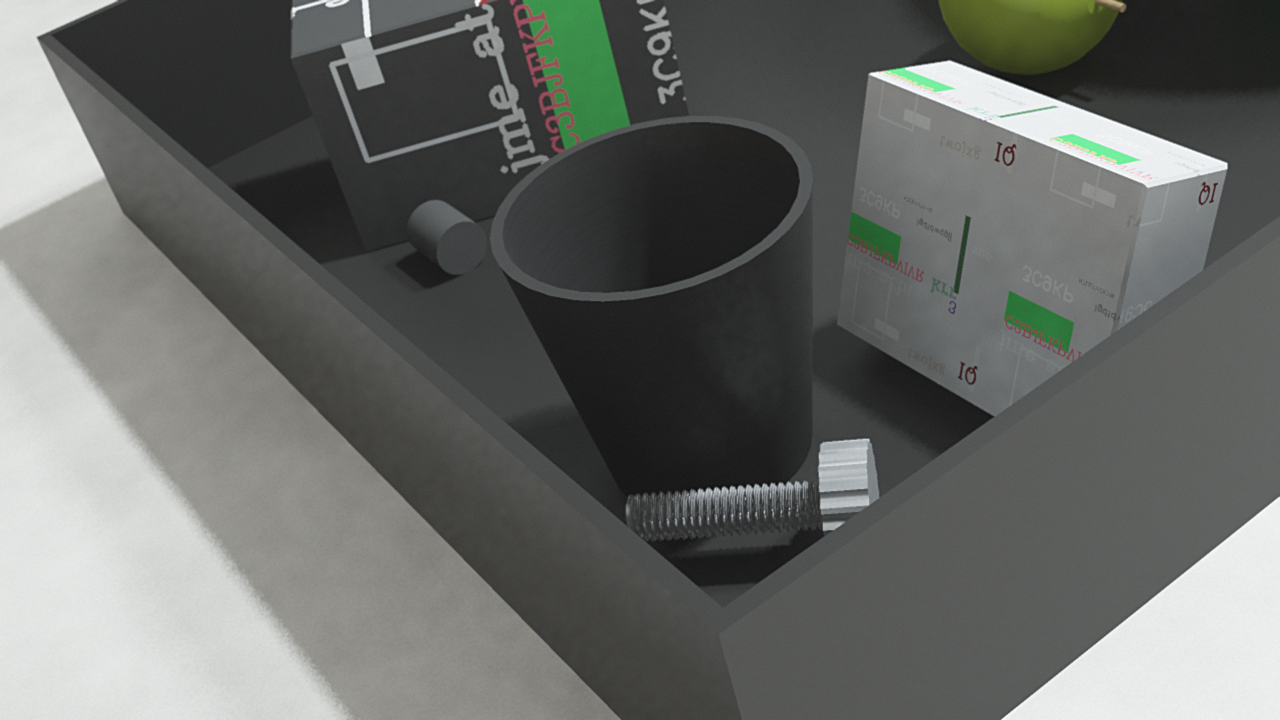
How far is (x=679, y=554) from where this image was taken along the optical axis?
1.250 ft

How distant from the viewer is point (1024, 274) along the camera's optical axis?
1.193 feet

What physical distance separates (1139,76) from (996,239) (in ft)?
0.565

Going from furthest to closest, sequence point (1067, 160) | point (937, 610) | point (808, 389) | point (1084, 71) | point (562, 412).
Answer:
point (1084, 71), point (562, 412), point (808, 389), point (1067, 160), point (937, 610)

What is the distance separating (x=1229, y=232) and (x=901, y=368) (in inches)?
4.03

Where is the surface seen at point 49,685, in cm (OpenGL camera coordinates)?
(-15.1, -8.3, -39.7)

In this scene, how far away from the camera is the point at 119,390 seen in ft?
1.634

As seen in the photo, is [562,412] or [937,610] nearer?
[937,610]

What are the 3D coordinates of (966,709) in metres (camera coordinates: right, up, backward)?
(0.066, -0.071, -0.317)

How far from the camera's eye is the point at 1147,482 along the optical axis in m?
0.321

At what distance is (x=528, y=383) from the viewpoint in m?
0.449

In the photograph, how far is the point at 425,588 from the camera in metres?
0.395

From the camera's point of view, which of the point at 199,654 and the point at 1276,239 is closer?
the point at 1276,239

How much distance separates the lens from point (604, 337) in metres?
0.346

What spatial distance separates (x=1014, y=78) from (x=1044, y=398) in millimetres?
261

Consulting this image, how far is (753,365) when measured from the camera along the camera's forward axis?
0.358m

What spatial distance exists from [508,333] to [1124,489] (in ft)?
0.688
